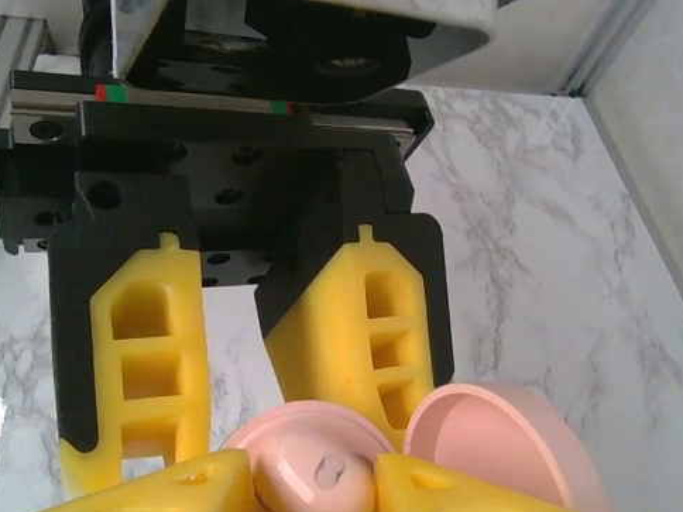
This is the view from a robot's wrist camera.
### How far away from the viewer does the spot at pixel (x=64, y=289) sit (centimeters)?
9.2 cm

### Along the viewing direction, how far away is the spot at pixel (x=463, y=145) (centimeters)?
67.8 cm

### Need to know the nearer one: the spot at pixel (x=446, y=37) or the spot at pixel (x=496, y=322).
the spot at pixel (x=446, y=37)

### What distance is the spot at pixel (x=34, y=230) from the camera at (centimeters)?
11.9 cm

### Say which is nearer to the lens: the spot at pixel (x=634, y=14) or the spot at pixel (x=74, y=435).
the spot at pixel (x=74, y=435)

